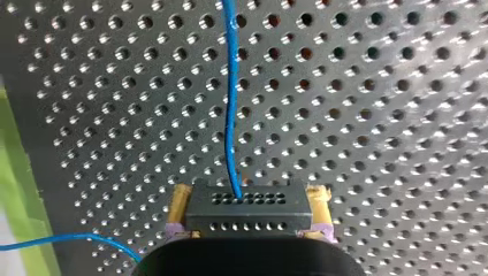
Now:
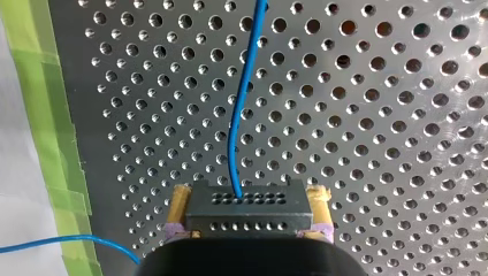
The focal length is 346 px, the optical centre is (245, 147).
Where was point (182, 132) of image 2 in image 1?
[154, 134]
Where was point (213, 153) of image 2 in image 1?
[186, 153]
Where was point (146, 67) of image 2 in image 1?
[110, 69]
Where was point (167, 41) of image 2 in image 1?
[128, 43]
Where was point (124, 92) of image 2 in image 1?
[91, 97]
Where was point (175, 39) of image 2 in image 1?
[137, 40]
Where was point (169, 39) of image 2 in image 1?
[131, 40]
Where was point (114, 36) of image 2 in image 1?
[73, 40]
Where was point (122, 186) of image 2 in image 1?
[97, 194]
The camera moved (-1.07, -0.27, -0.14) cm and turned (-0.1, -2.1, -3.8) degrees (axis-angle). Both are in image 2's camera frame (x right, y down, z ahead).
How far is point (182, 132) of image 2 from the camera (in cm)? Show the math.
In image 1: (154, 134)
Lens distortion: small
Without the rotation = (154, 134) rotated by (0.1, 2.1, 3.8) degrees = (168, 128)
Parallax in x = 168 - 182 = -14 px
Pixels from centre = 168 - 245 = -77 px
Depth = (focal length × move right - pixels from centre × move ahead) / parallax = (346 × (-1.07) - (-77) × (-0.14)) / (-14) = (-370.22 - 10.78) / (-14) = -381 / (-14) = 27.2 cm
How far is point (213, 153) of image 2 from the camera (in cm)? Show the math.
In image 1: (186, 153)
Lens distortion: small
Without the rotation = (186, 153) rotated by (0.1, 2.1, 3.8) degrees = (199, 149)
Parallax in x = 199 - 213 = -14 px
Pixels from centre = 199 - 245 = -46 px
Depth = (focal length × move right - pixels from centre × move ahead) / parallax = (346 × (-1.07) - (-46) × (-0.14)) / (-14) = (-370.22 - 6.44) / (-14) = -376.66 / (-14) = 26.9 cm
